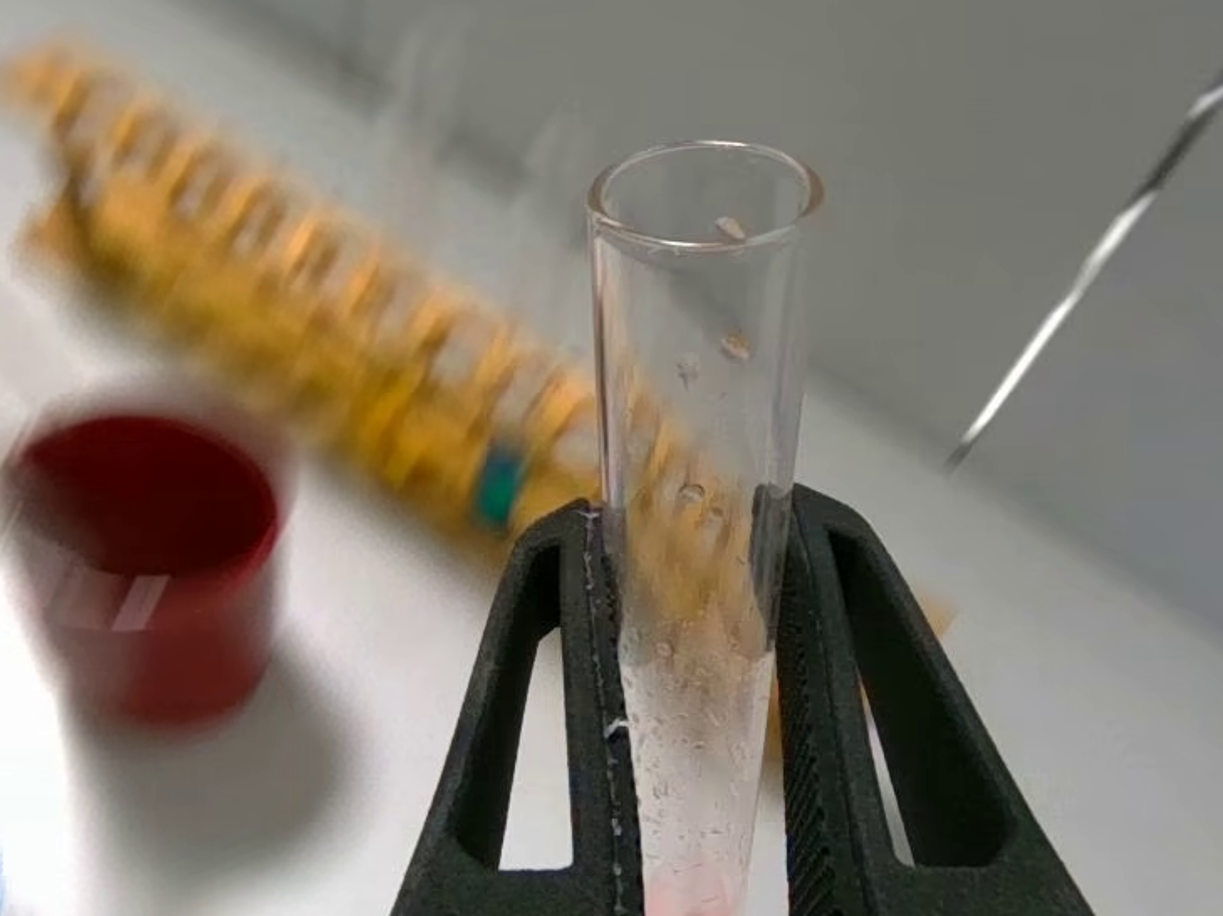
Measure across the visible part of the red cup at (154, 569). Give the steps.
Real size ≈ 10.1 cm
Edge pixels: (138, 412), (171, 725)
Apparent size = √((171 - 138)² + (725 - 412)²) = 315 px
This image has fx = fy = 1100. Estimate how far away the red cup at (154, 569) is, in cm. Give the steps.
Depth = focal length · real size / apparent size = 1100 · 10.1 / 315 = 35.3 cm
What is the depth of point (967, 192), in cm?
46.2
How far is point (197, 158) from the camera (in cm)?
40.8
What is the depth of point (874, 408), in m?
0.556
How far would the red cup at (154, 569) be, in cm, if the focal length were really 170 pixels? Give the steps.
Depth = focal length · real size / apparent size = 170 · 10.1 / 315 = 5.5 cm
